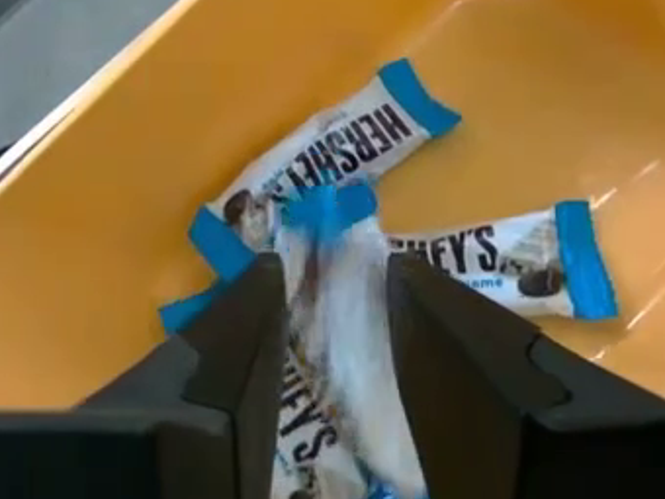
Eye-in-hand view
I'm trying to aim at the yellow bin at (233, 65) — tell me the sideways and up/down shift.
=> Shift 0.9 inches to the left and 0.8 inches up.
Can you tell me the distance from the gripper's fingers to the blue-and-white candy at (321, 339)?
=> 2.8 inches.
In the direction the gripper is pointing, how far off is the yellow bin at (233, 65)?
=> Approximately 3.2 inches.
